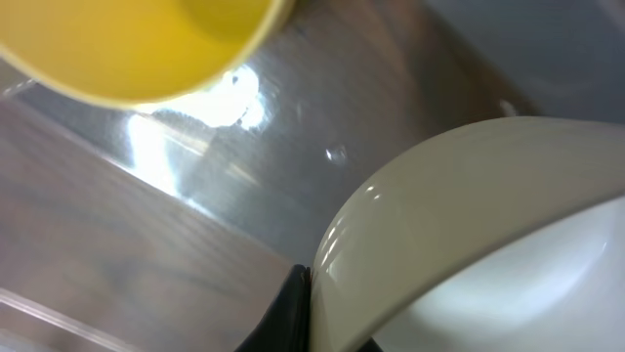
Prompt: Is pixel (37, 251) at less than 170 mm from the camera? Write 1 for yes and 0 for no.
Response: 0

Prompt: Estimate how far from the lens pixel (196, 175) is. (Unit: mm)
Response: 185

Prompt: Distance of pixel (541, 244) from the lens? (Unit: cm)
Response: 9.8

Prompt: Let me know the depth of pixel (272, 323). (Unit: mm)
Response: 65

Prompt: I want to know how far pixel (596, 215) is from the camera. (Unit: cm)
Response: 8.9

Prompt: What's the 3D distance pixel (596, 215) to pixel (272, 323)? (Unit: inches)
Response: 3.7

